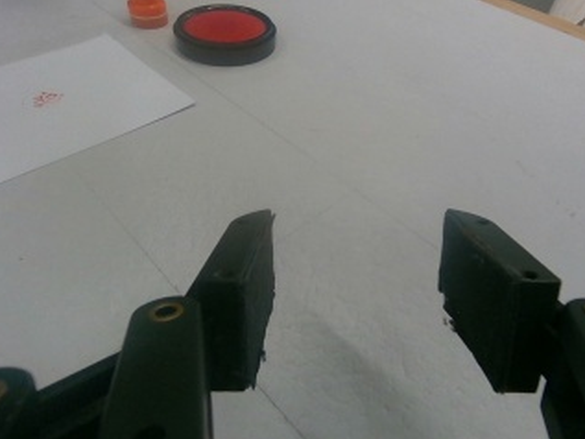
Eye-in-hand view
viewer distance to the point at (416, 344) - 140 millimeters
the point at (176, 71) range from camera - 256 millimeters
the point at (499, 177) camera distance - 202 millimeters
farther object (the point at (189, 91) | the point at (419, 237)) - the point at (189, 91)
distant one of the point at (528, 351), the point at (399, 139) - the point at (399, 139)
